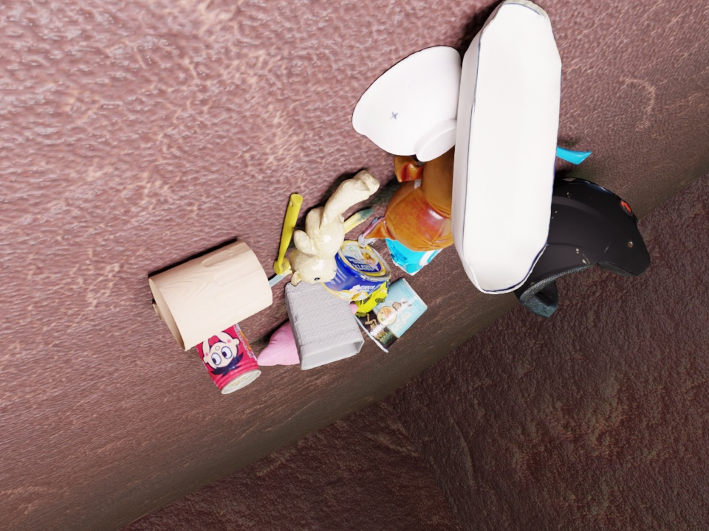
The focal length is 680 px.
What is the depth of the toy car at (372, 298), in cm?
121.3
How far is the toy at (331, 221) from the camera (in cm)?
76.5
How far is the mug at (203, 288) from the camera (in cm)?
73.1
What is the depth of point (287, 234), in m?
0.78
